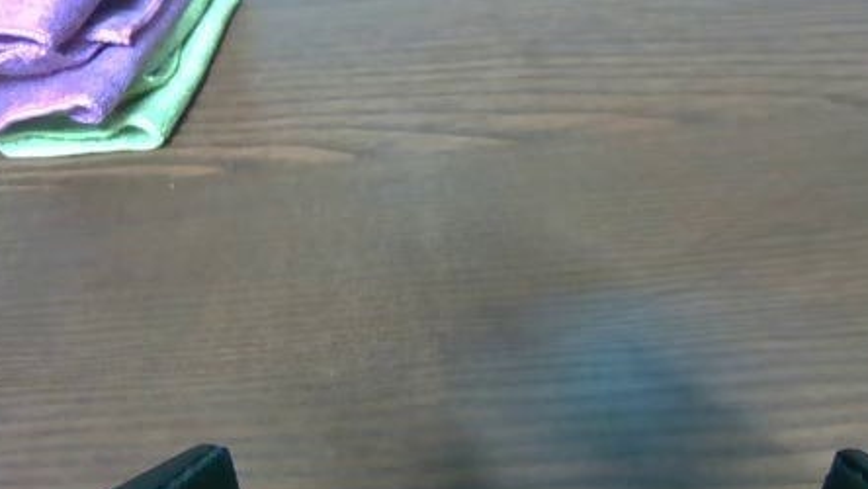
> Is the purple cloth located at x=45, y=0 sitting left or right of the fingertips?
left
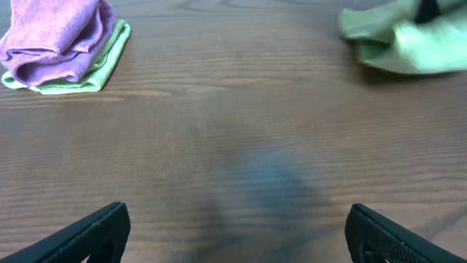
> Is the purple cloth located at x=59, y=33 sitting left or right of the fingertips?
left
